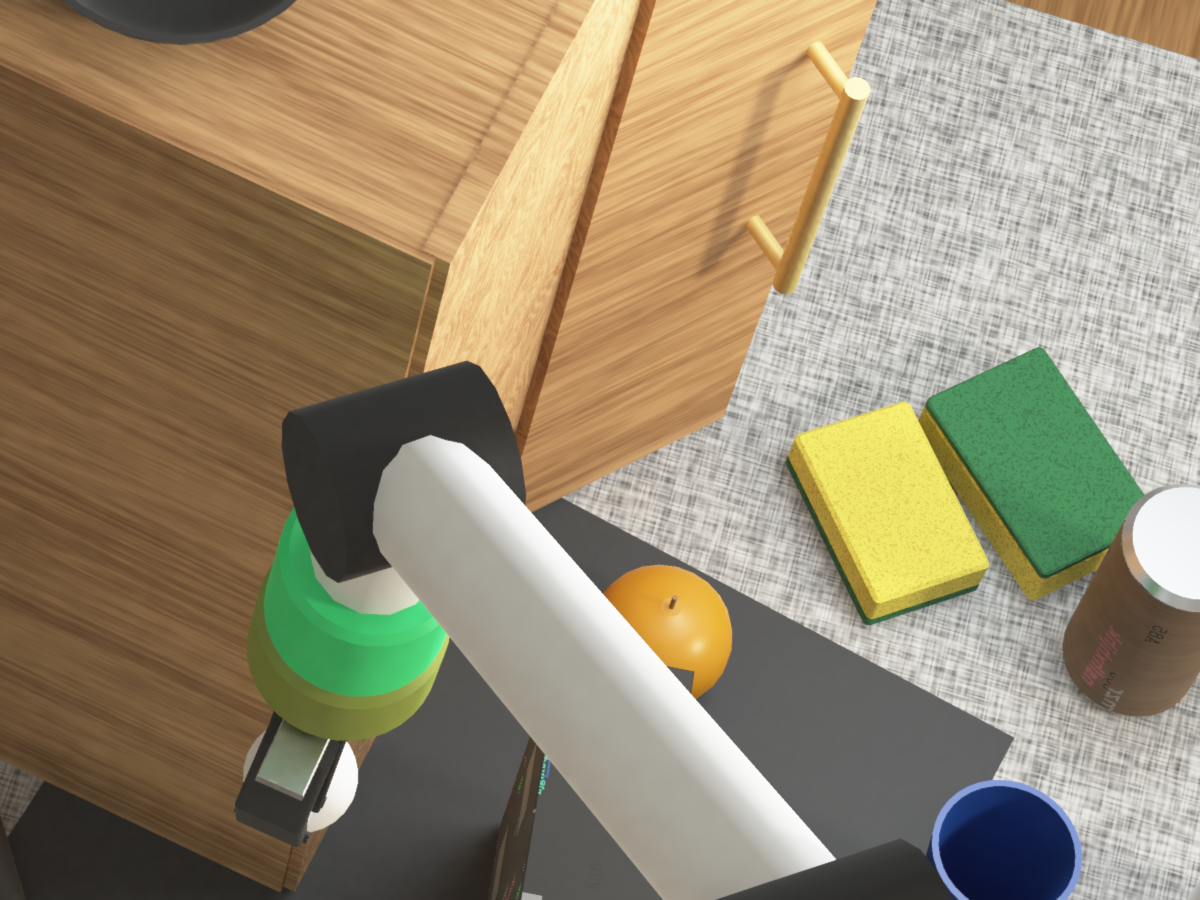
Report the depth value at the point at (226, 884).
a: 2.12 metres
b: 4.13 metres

a

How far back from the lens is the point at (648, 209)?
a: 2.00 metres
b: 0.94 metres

a

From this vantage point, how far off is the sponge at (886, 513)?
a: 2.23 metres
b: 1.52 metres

a

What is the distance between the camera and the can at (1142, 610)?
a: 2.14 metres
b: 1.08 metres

a

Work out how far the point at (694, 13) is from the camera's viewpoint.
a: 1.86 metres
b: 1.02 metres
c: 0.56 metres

a

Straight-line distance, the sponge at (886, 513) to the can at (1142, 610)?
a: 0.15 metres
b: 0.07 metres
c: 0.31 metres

a

